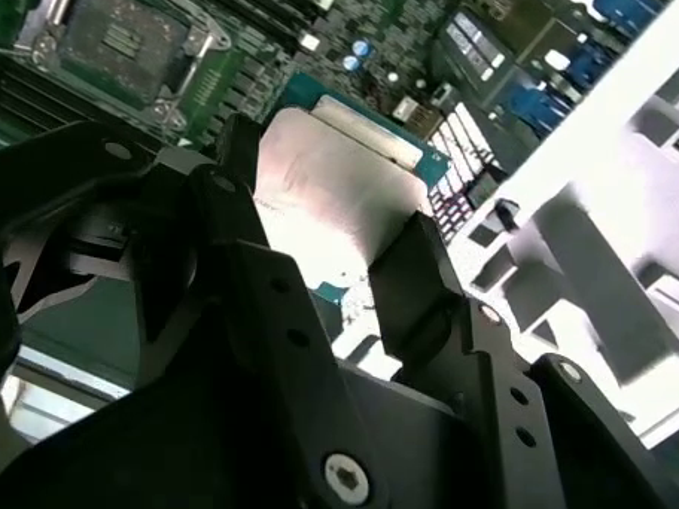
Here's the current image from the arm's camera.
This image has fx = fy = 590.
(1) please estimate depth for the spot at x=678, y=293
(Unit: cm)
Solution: 43cm
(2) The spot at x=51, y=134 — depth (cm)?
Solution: 10cm
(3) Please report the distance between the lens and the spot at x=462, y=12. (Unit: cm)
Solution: 30cm
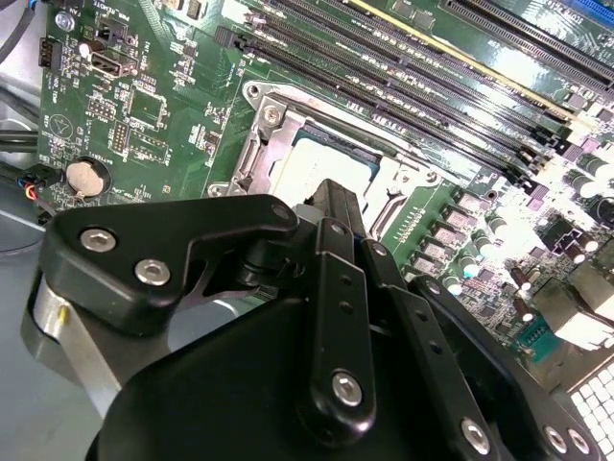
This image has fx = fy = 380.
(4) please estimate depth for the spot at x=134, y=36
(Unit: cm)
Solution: 17cm
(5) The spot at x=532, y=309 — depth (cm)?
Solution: 22cm
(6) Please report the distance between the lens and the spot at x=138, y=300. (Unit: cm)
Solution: 7cm
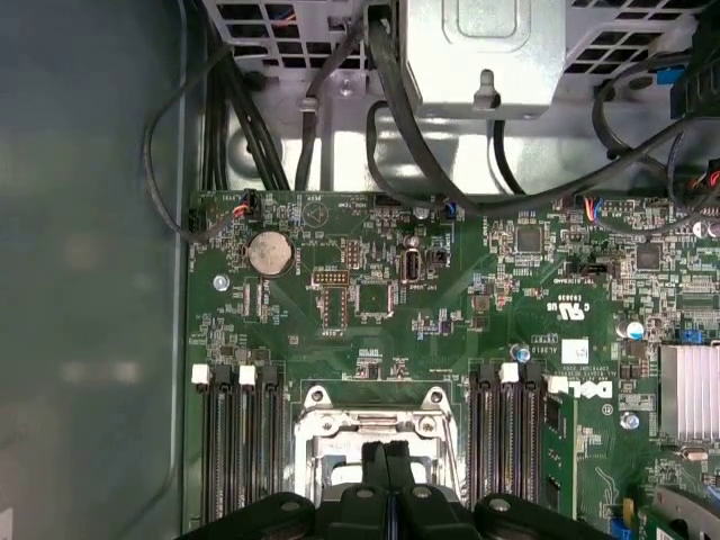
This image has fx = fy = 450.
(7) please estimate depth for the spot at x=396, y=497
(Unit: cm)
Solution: 11cm
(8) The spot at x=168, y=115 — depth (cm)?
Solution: 19cm
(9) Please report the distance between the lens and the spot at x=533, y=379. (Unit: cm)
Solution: 19cm
